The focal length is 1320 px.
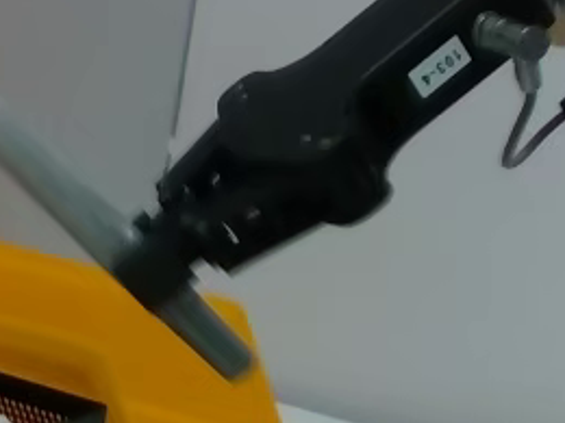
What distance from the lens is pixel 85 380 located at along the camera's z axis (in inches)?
19.58

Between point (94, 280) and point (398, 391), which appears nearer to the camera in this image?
point (94, 280)

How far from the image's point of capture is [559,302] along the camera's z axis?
2.910 feet

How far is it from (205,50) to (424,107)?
1.825ft

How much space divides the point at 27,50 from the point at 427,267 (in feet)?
1.05

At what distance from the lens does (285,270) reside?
94.1 cm

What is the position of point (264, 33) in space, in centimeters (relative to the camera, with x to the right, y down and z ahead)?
(-1.3, -12.4, 93.3)

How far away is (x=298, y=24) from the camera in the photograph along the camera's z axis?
3.036 ft

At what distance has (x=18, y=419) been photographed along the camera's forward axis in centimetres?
46.8

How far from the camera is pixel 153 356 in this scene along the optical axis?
629mm

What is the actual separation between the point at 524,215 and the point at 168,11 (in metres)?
0.28

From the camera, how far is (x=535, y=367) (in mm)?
894

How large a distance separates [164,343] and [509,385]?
13.79 inches

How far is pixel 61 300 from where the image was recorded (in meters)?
0.64

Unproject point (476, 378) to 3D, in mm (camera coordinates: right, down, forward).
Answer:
(133, 115, 906)

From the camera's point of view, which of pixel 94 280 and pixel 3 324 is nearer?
pixel 3 324

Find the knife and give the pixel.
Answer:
[42, 183]
